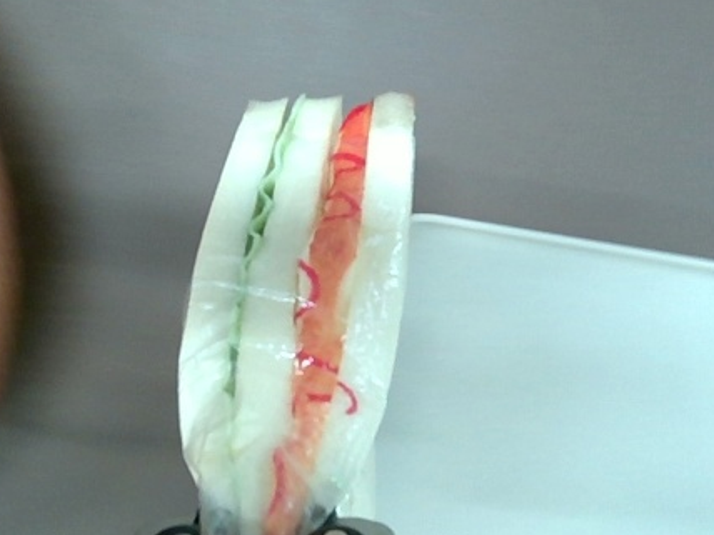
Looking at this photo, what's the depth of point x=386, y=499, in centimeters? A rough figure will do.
31 cm
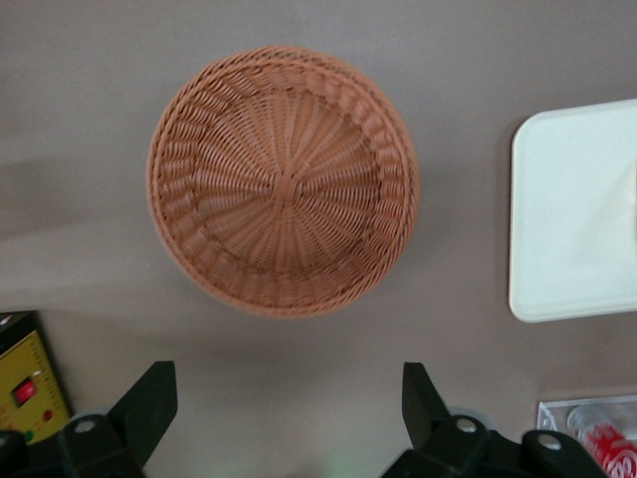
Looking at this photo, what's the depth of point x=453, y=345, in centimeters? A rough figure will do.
54 cm
